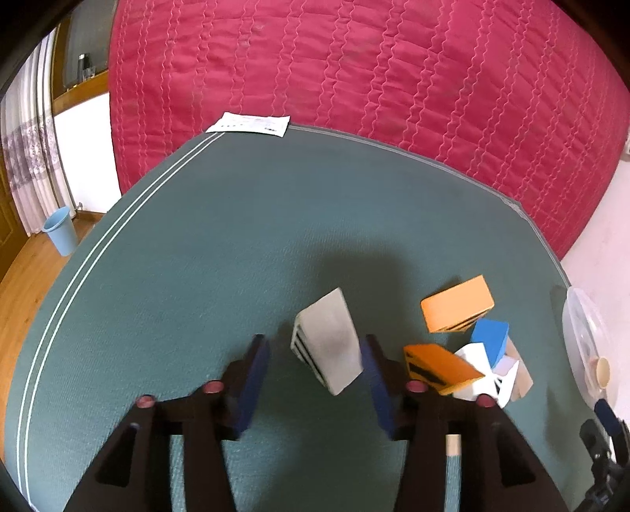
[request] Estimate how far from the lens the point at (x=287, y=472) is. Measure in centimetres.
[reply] 9.8 cm
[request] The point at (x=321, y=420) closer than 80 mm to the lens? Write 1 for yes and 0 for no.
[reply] 0
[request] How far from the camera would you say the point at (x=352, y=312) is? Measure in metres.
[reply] 0.171 m
